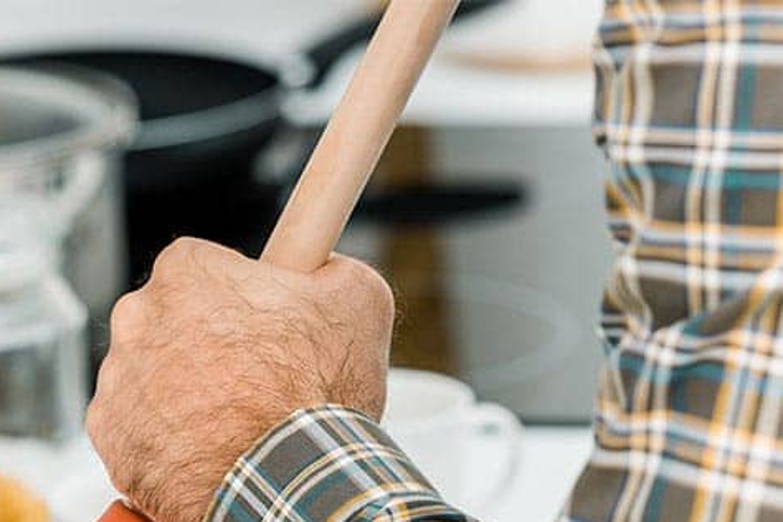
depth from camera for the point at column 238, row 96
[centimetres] 267.8
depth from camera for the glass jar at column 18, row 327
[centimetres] 220.8
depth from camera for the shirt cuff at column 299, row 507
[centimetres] 145.6
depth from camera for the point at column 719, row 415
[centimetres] 132.2
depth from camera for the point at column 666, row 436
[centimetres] 133.2
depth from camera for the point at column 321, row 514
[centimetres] 145.2
